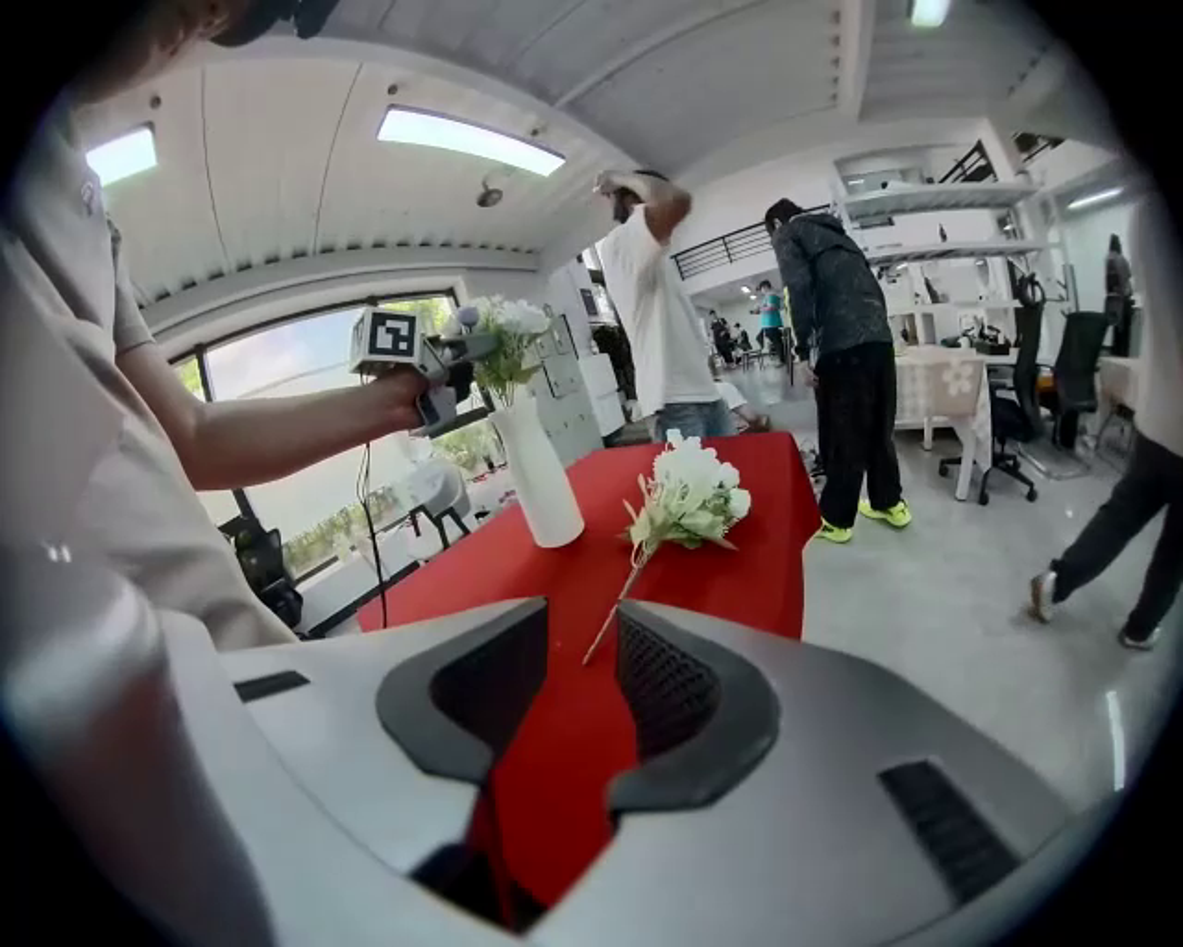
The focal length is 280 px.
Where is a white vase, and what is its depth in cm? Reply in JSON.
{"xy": [540, 478], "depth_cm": 42.6}
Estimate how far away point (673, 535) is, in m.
0.318
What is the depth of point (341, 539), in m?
2.019
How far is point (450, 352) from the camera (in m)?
0.324
